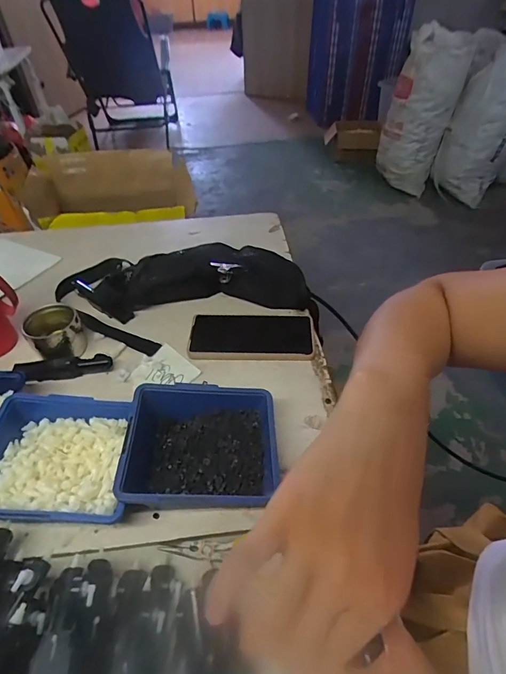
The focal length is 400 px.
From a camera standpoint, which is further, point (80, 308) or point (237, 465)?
point (80, 308)

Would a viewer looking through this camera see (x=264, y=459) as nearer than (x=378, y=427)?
No

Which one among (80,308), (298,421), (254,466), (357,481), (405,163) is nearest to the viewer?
(357,481)

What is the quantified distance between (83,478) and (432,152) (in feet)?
8.955

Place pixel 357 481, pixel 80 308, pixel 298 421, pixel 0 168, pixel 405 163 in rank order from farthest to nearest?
pixel 405 163, pixel 0 168, pixel 80 308, pixel 298 421, pixel 357 481

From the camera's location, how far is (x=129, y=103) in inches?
81.21

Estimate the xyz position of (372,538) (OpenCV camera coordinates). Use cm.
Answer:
(5.5, 9.3, 18.2)

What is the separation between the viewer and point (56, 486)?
35.4 centimetres

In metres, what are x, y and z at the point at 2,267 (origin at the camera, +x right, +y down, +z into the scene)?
(-0.414, -0.115, 0.655)

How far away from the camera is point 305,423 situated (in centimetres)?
44.2

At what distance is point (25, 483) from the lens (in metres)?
0.353

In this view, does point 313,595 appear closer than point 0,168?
Yes

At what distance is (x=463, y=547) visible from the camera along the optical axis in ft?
1.419

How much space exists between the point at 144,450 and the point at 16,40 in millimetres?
2427

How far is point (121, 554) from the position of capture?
35.1cm

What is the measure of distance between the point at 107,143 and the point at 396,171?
160.7 cm

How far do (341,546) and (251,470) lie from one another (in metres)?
0.204

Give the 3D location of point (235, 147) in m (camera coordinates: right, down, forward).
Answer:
(-0.110, -1.163, 2.426)

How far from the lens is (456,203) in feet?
7.659

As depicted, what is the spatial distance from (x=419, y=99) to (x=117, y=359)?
2.235m

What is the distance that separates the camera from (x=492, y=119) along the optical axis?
7.305 feet

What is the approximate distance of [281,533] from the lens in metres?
0.180

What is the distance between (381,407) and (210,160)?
7.139 feet
